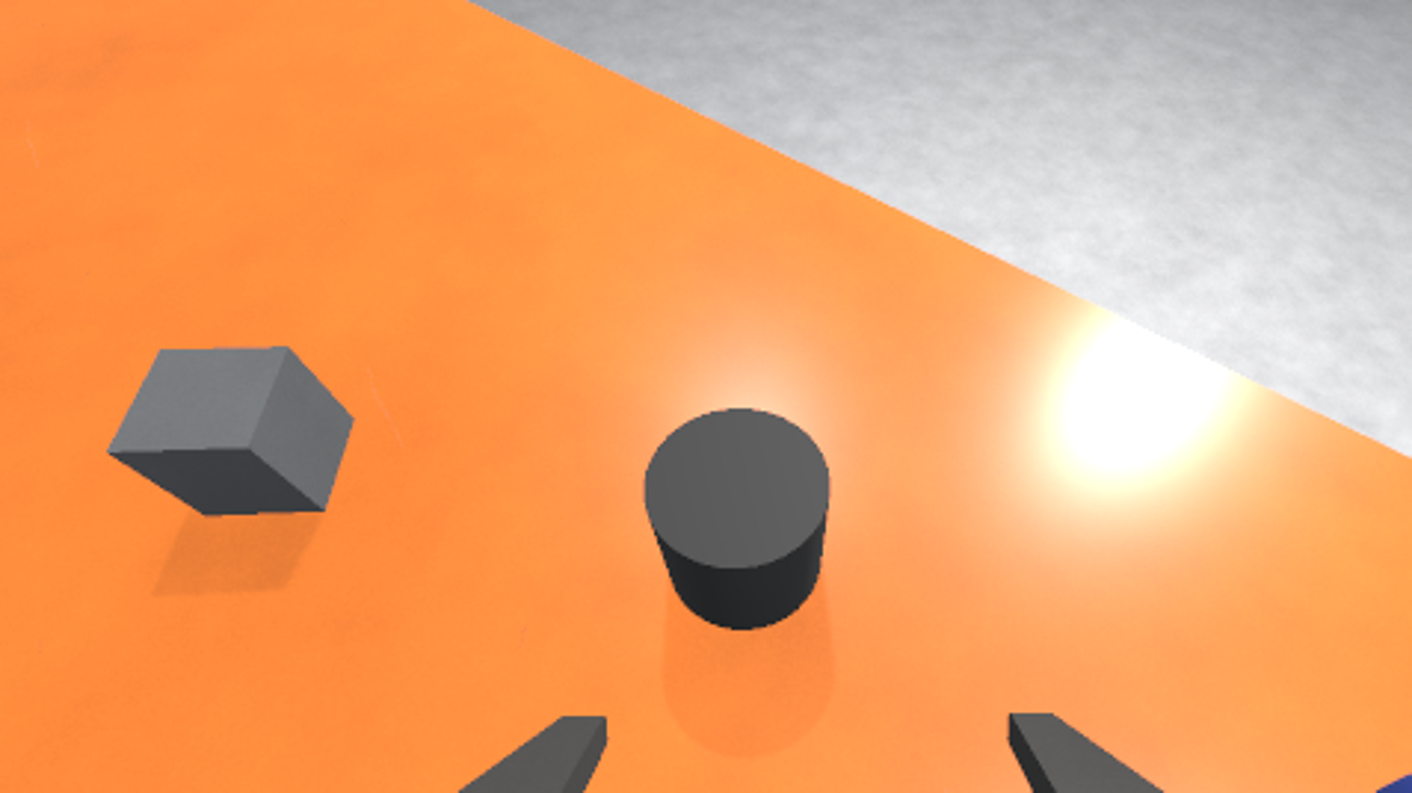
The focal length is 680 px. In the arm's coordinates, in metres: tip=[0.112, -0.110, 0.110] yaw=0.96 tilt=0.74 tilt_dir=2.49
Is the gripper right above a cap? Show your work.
Cap: pixel (738, 516)
Spot straight below the gripper: (803, 751)
Gap right in the picture ≈ -0.012 m
Gap up in the picture ≈ 0.033 m
Picture right, in the arm's axes = (cos(yaw), sin(yaw)) = (cos(0.96), sin(0.96)) = (0.574, 0.819)
Picture up, in the arm's axes = (-sin(yaw), cos(yaw)) = (-0.819, 0.574)
Move = gap right * picture right + gap up * picture up = -0.012 * (0.574, 0.819) + 0.033 * (-0.819, 0.574) = (-0.034, 0.009) m
Target = tip + move = (0.112, -0.110) + (-0.034, 0.009) = (0.078, -0.101) m
Length of the move = sqrt((-0.034)^2 + 0.009^2) = 0.035 m
Lined up (within 0.02 m)? 0.035 >= 0.02, so no
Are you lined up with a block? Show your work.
Block: pixel (235, 430)
Spot straight below the gripper: (803, 751)
Gap right in the picture ≈ -0.107 m
Gap up in the picture ≈ 0.053 m
Picture right, in the arm's axes = (cos(yaw), sin(yaw)) = (cos(0.96), sin(0.96)) = (0.574, 0.819)
Picture up, in the arm's axes = (-sin(yaw), cos(yaw)) = (-0.819, 0.574)
Move = gap right * picture right + gap up * picture up = -0.107 * (0.574, 0.819) + 0.053 * (-0.819, 0.574) = (-0.105, -0.057) m
Target = tip + move = (0.112, -0.110) + (-0.105, -0.057) = (0.007, -0.167) m
Length of the move = sqrt((-0.105)^2 + (-0.057)^2) = 0.119 m
Lined up (within 0.02 m)? 0.119 >= 0.02, so no
